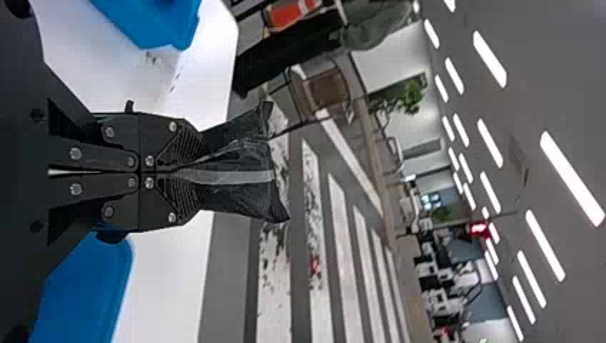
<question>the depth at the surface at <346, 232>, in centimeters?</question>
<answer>around 385.5cm</answer>
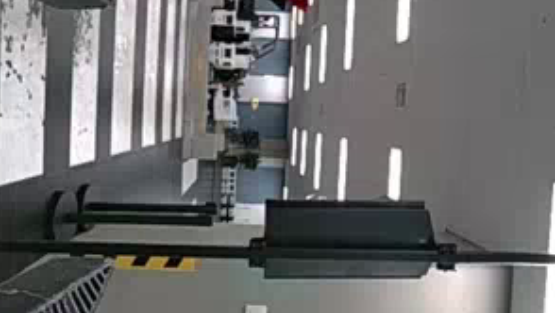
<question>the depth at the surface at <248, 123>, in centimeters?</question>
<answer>around 1331.2cm</answer>
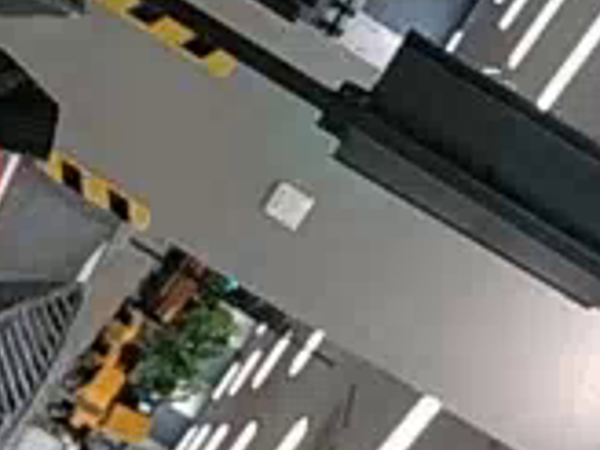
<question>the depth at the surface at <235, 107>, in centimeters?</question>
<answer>around 243.4cm</answer>
